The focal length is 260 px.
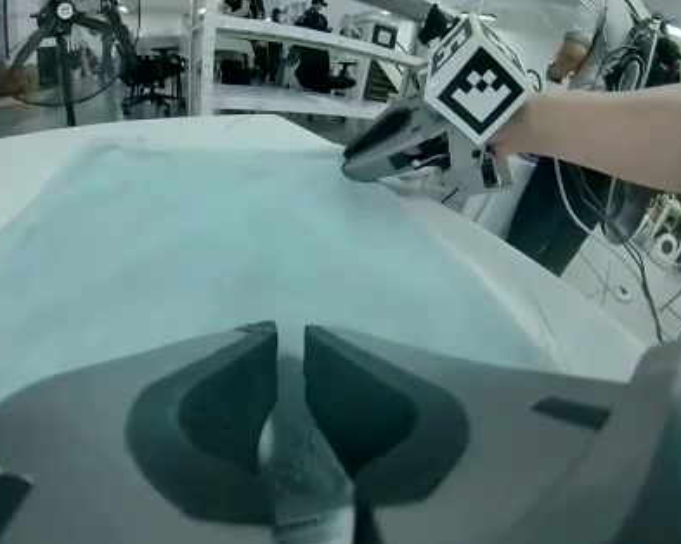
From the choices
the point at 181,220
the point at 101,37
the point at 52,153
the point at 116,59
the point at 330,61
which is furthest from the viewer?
the point at 330,61

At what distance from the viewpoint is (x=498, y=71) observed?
0.146 metres

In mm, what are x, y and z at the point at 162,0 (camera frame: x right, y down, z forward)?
(-3699, -5718, 2821)

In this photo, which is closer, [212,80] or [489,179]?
[489,179]

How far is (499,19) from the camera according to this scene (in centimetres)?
340.8

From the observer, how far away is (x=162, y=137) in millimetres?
291

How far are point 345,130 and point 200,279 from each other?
8.925ft

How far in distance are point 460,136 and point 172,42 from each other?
2.590 meters

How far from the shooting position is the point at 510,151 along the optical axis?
0.747 ft

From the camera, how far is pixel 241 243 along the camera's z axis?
166 millimetres

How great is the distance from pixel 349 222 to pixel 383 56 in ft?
5.328

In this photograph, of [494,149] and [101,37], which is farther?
[101,37]

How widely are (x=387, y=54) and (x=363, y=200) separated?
156.5cm

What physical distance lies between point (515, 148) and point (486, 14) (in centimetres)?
638.7

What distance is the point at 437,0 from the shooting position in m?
1.109

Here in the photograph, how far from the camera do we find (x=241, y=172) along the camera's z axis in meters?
0.240

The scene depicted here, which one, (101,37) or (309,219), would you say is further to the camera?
(101,37)

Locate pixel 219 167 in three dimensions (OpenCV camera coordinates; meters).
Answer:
(-0.127, -0.107, 0.240)

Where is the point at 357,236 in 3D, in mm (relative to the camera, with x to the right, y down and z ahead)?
(13, -27, 201)

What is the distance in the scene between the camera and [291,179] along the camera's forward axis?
0.255 metres

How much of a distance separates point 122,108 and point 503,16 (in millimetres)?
6661

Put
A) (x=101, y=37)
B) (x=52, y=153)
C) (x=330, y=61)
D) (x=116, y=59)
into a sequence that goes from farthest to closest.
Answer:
(x=330, y=61)
(x=116, y=59)
(x=101, y=37)
(x=52, y=153)

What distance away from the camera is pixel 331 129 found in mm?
2333
